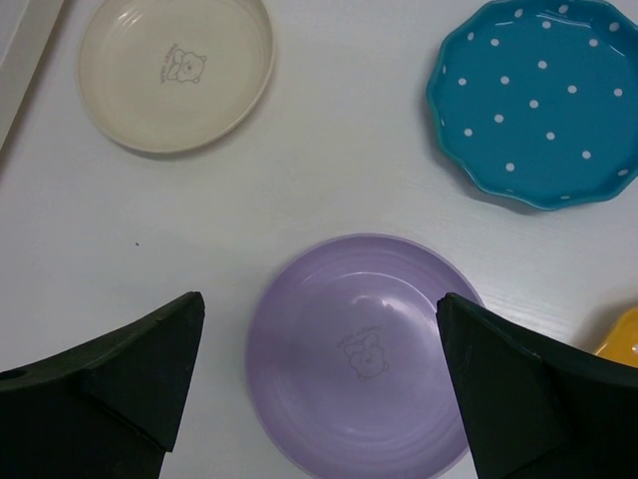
(1) Need to know the nearer one: the surface at [355, 393] or the surface at [36, 415]. Reply in plain English.
Solution: I'd say the surface at [36, 415].
(2) Is the surface at [502, 376] less than 150 millimeters from the camera?
Solution: Yep
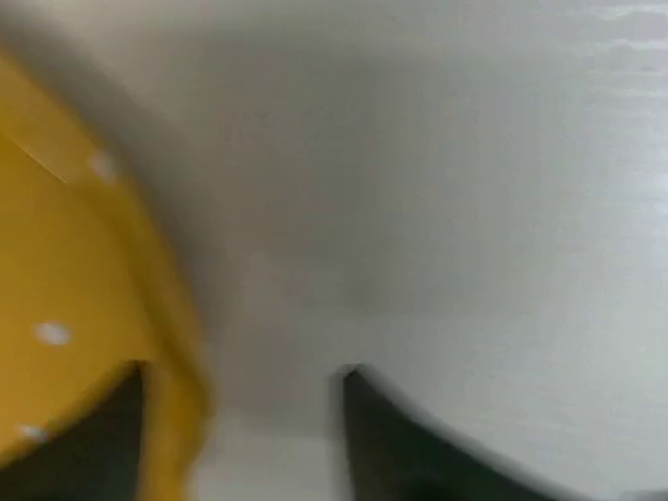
(3) Need to know the nearer one: the surface at [494, 482] or the surface at [239, 150]. Reply in plain English.
Solution: I'd say the surface at [494, 482].
(4) Is the surface at [399, 92] less than 90 millimeters from the camera?
Solution: Nope
